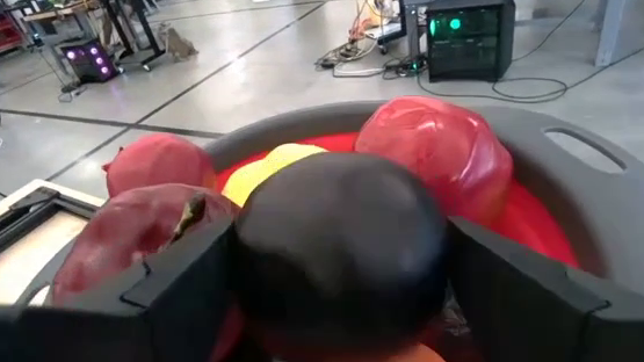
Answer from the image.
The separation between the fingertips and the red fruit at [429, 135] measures 5.6cm.
